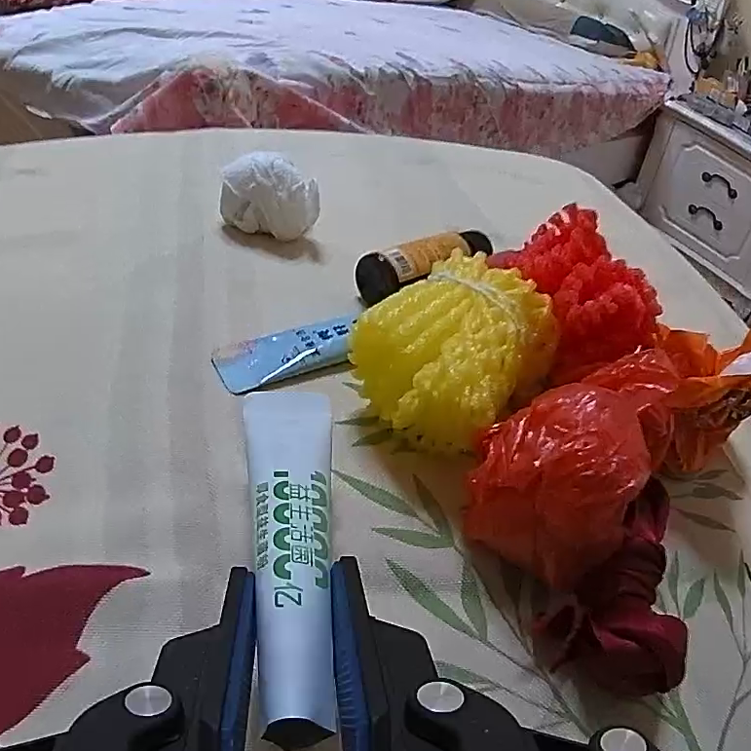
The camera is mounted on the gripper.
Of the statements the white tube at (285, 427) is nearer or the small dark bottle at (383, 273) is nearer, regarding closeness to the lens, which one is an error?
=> the small dark bottle is nearer
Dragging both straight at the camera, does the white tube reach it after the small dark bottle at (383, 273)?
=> no
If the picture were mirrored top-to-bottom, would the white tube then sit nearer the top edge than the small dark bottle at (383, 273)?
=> yes
